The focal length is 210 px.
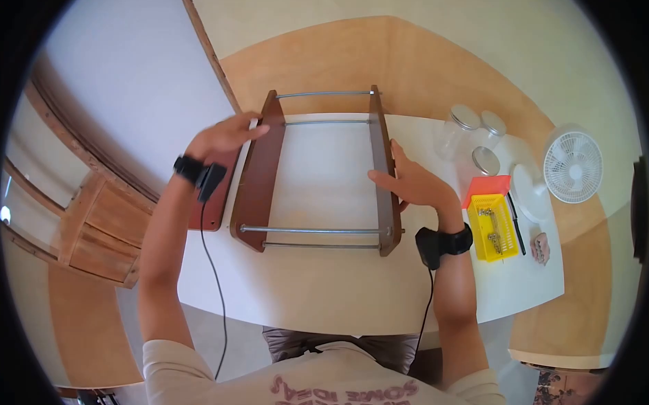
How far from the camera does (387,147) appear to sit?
0.370 m

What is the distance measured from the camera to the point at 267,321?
404mm

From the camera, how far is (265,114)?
45.0cm

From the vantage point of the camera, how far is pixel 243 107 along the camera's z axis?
1029 millimetres

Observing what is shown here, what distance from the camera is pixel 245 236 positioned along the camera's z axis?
432mm

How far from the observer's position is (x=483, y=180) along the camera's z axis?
394 millimetres

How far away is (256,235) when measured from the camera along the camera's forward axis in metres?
0.451

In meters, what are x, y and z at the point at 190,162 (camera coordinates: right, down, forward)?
(-0.206, -0.063, 0.276)

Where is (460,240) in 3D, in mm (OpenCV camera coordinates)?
(202, 55, 265)

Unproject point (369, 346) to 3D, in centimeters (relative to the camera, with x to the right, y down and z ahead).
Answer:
(12.9, 40.9, 49.0)

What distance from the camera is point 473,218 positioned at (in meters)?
0.408

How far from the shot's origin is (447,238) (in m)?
0.275
